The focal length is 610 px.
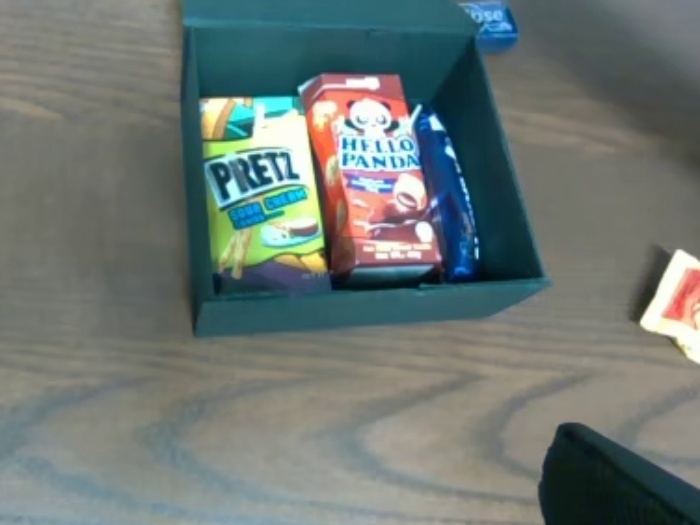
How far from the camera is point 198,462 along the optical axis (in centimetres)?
35.1

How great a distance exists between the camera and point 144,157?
406 millimetres

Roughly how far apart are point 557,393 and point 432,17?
0.27 metres

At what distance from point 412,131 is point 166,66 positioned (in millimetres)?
189

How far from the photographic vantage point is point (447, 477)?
15.43 inches

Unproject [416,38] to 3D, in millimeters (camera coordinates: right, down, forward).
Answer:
(43, -152, 413)

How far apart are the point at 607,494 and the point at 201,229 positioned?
0.899ft

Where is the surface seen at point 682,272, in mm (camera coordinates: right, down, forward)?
(233, 7, 466)

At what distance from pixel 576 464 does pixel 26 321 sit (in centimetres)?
34.3

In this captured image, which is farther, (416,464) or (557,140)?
(557,140)

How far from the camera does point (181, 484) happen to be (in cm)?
34.4

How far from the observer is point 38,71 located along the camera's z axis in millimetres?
404

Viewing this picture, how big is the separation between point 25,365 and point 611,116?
492mm

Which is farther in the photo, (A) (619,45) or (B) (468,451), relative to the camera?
(A) (619,45)

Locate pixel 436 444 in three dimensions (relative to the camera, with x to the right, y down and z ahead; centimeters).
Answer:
(5.3, 11.4, 39.7)

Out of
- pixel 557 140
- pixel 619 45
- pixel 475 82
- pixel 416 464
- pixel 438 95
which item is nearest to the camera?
pixel 416 464

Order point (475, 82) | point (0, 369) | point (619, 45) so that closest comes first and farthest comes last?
point (0, 369) < point (475, 82) < point (619, 45)

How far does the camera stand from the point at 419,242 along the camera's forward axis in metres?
0.39

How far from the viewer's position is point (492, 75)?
519 mm

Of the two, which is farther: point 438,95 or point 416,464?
point 438,95

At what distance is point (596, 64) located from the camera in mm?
555

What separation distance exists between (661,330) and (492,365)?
12.5 centimetres

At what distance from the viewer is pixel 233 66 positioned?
405 mm
